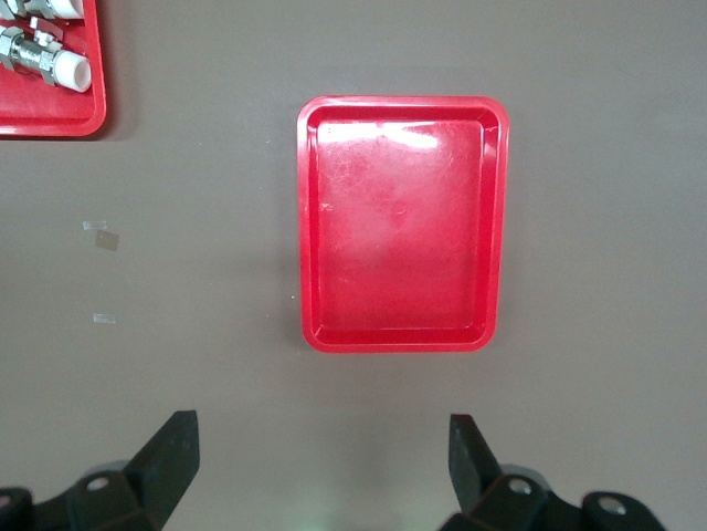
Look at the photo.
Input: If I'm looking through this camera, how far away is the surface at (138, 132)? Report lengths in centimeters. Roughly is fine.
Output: 55 centimeters
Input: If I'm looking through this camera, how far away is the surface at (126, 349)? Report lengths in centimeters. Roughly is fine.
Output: 61 centimeters
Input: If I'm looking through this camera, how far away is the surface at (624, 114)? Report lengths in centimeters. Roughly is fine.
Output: 56 centimeters
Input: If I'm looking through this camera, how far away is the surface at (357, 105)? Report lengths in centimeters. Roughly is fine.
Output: 52 centimeters
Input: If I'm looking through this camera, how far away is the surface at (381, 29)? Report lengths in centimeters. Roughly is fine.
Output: 53 centimeters
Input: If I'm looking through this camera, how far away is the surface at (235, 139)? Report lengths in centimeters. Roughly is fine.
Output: 55 centimeters
